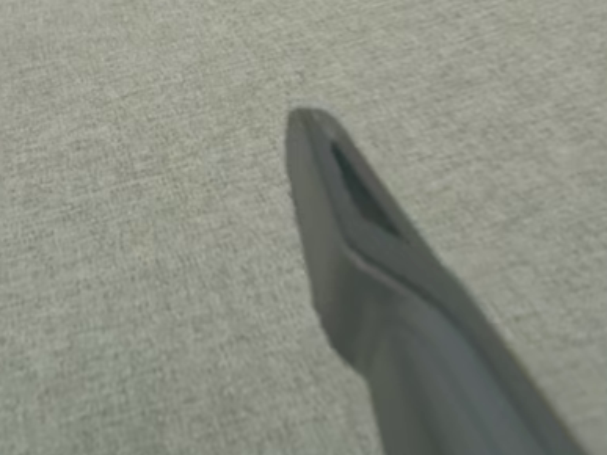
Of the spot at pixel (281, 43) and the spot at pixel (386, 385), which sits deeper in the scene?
the spot at pixel (281, 43)
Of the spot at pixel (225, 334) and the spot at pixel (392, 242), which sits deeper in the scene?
the spot at pixel (225, 334)
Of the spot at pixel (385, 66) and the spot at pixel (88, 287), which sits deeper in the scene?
the spot at pixel (385, 66)
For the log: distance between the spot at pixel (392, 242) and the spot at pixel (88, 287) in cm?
8.9 centimetres
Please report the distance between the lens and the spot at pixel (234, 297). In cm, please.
15.6 centimetres
